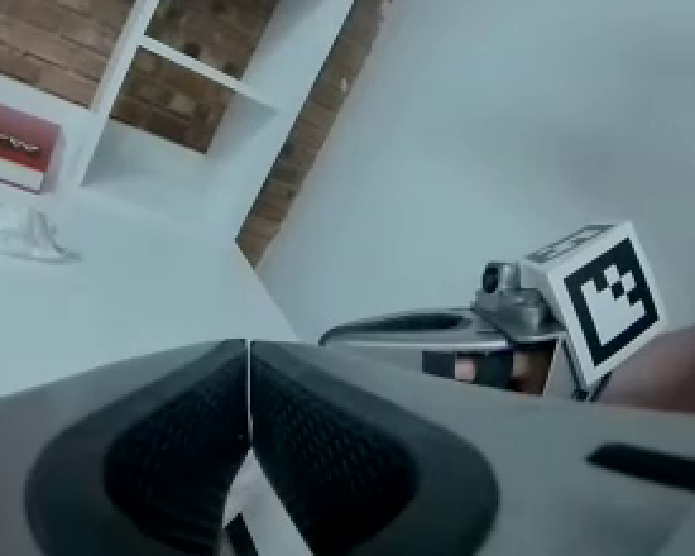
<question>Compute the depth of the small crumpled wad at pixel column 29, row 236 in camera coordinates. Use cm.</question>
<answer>29.3</answer>
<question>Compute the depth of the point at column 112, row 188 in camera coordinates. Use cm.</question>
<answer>51.9</answer>
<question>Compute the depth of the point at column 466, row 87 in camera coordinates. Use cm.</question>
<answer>74.3</answer>
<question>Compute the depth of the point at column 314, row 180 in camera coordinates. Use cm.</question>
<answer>103.3</answer>
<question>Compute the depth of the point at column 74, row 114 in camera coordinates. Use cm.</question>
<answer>55.2</answer>
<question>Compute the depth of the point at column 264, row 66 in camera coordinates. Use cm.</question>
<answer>64.2</answer>
